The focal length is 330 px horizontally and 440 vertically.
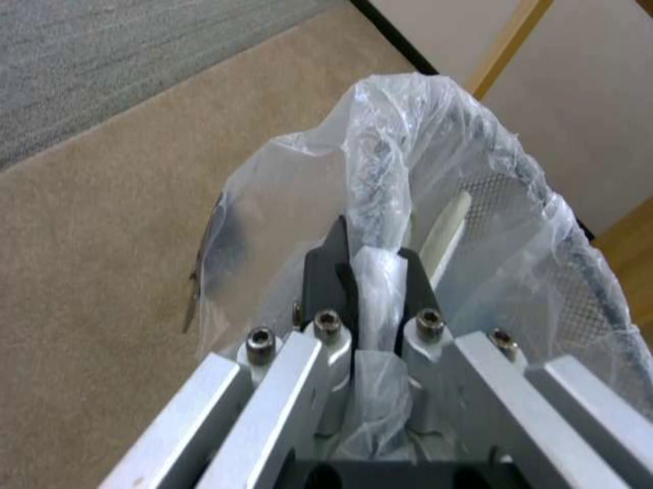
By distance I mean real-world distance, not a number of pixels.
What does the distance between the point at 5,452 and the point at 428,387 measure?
0.45 meters

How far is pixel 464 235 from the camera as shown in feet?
0.68

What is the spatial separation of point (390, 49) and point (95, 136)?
1.15 m

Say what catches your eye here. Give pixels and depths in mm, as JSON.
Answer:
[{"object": "black trash bin", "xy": [490, 204], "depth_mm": 198}]

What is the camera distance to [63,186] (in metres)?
0.48

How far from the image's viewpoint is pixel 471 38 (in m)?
1.27

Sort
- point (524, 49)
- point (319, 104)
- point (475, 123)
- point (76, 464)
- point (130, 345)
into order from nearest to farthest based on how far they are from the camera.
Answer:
point (475, 123) → point (76, 464) → point (130, 345) → point (319, 104) → point (524, 49)

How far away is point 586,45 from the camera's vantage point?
1145 millimetres

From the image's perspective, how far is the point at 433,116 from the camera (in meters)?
0.16

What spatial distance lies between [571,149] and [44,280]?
1622 millimetres

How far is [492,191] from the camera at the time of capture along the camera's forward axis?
0.638 feet

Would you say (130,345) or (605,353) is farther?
(130,345)

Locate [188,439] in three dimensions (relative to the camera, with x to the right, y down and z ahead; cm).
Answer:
(-2.8, 2.9, 6.7)

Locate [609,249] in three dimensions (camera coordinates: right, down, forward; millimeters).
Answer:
(974, 4, 1118)

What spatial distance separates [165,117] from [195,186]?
0.453 ft

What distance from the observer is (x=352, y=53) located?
1.17 m

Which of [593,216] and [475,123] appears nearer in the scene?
[475,123]

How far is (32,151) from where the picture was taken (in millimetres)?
491
